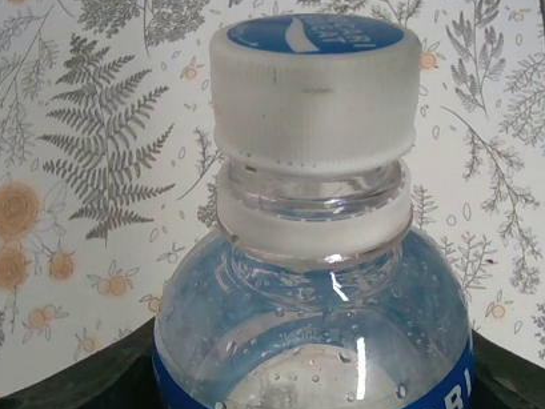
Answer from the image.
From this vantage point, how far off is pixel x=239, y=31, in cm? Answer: Close to 7.3 cm.
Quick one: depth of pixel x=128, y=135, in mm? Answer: About 379 mm.
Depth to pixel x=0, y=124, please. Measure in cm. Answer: About 40.0 cm.
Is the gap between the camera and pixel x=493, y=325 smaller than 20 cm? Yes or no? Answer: No.
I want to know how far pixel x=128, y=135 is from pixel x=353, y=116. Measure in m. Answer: approx 0.335 m
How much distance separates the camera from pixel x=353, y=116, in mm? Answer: About 65 mm.
